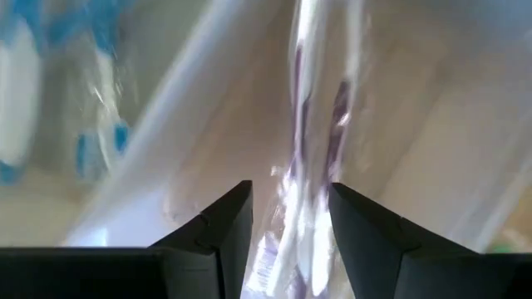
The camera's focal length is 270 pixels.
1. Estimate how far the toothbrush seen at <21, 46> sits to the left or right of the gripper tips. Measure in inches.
Left by 4 inches
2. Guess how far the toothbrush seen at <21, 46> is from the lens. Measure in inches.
Approx. 4 inches
